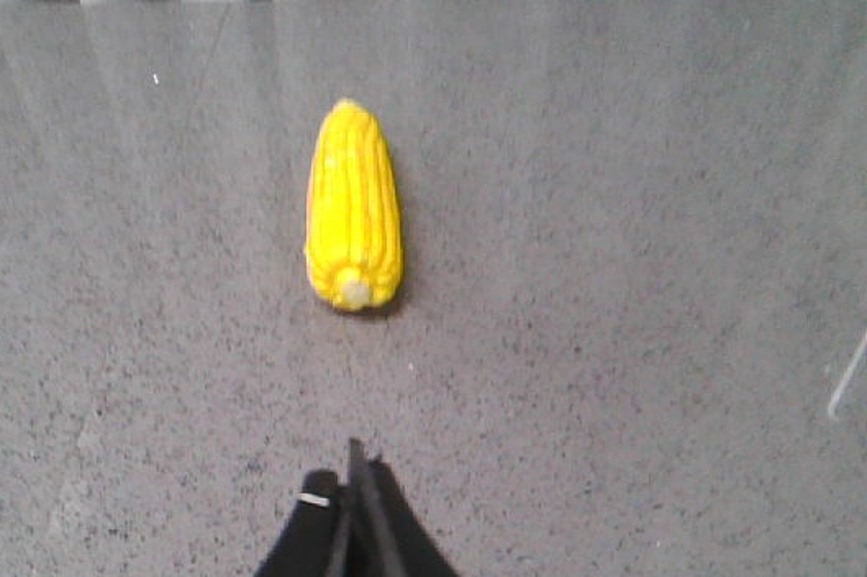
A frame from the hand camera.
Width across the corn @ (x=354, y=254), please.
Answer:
about 48 millimeters
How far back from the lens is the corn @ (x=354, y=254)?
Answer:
about 396 millimeters
